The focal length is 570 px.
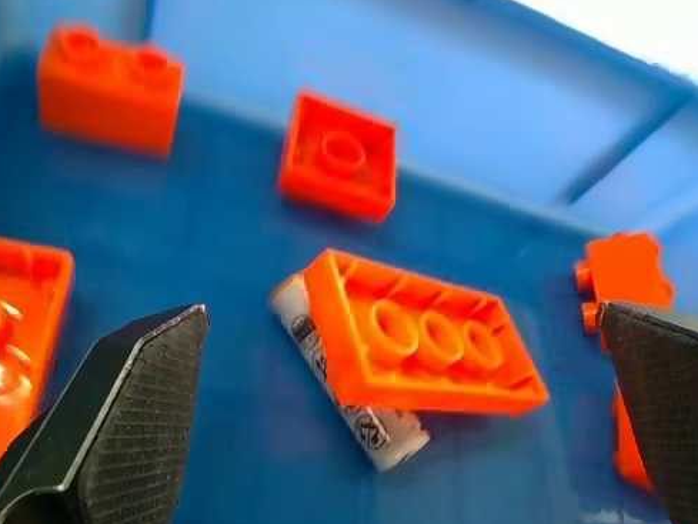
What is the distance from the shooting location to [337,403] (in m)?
0.148

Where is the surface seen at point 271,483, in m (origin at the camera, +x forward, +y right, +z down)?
(0.135, -0.019, 0.054)

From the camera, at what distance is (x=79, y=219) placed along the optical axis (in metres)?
0.146

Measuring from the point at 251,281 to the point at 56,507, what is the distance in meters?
0.109

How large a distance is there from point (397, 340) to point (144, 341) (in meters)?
0.082

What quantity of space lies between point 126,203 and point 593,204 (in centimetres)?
18.9

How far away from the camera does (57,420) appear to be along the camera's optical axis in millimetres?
61

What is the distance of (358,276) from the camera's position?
0.148 meters

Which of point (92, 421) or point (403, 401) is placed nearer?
point (92, 421)

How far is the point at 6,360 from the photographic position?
0.355ft

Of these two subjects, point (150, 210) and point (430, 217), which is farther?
point (430, 217)

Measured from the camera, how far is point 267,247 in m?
0.169

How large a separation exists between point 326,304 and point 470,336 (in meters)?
0.048

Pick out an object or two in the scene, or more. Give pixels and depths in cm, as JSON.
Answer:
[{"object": "orange brick", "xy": [427, 333], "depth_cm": 15.4}]

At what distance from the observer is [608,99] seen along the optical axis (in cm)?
19.5

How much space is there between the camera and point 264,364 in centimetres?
15.0

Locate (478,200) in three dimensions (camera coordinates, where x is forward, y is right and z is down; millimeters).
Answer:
(231, 52, -25)

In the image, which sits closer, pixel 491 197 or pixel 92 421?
pixel 92 421
